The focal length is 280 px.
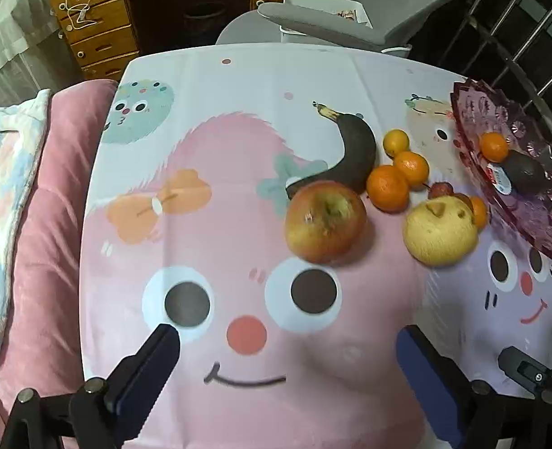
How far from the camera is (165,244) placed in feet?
0.80

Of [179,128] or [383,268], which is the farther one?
[179,128]

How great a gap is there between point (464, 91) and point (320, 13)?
27.8cm

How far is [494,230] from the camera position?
0.915ft

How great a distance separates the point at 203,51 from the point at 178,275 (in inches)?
12.93

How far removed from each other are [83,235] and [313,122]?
282 millimetres

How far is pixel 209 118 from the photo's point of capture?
300mm

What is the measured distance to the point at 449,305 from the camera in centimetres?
24.0

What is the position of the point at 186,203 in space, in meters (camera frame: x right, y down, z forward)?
(-0.086, -0.021, 0.259)

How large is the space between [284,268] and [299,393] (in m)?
0.11

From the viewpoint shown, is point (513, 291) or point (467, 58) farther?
point (467, 58)

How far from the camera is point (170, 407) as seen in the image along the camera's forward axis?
0.19 m

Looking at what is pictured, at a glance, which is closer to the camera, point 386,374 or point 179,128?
point 386,374

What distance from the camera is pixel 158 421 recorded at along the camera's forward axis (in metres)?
0.18

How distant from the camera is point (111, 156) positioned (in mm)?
275

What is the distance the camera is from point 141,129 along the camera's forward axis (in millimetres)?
290

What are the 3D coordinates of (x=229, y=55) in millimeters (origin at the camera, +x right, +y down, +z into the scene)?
(-69, -248, 348)

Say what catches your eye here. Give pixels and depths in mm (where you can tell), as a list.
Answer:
- red apple (325, 222): 197 mm
- blackened banana (349, 153): 266 mm
- dark avocado (523, 170)
- grey chair (376, 4)
- pink faceted fruit plate (525, 212)
- yellow pear (440, 231): 206 mm
